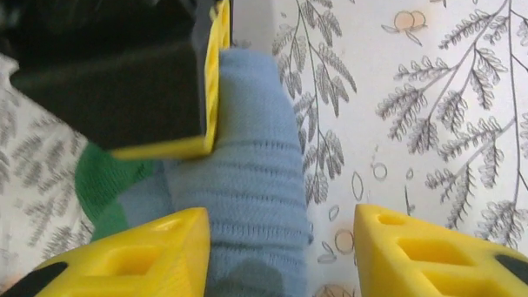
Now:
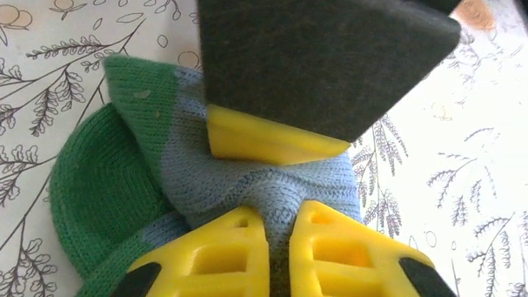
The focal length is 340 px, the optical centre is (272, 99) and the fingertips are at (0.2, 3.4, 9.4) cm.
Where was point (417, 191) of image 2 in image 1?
[366, 125]
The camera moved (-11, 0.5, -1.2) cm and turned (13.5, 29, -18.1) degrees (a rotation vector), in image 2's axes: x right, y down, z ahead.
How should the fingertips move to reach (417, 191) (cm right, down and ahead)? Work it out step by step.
Same point in image 1: (366, 125)
Lens distortion: small
With the camera's turn undone = (366, 125) rotated by (-13.5, -29, 18.1) degrees = (165, 211)
Shift in x = 165 - 417 = -252 px
Pixels from centre = 165 - 272 = -107 px
Depth = (focal length * move right - pixels from centre * move ahead) / shift = (340 * (-11) - (-107) * (-1.2)) / (-252) = (-3740 - 128.4) / (-252) = -3868.4 / (-252) = 15.4 cm
Right of the camera = (x - centre x) * depth / focal length = (417 - 272) * 15.4 / 340 = 6.6 cm
Down from the camera = (y - centre y) * depth / focal length = (191 - 99) * 15.4 / 340 = 4.2 cm
Offset = (right, down, depth) - fingertips = (6.6, 4.2, 15.4) - (0.2, 3.4, 9.4) = (6.4, 0.8, 6.0) cm
Is that point where the fingertips would close? no
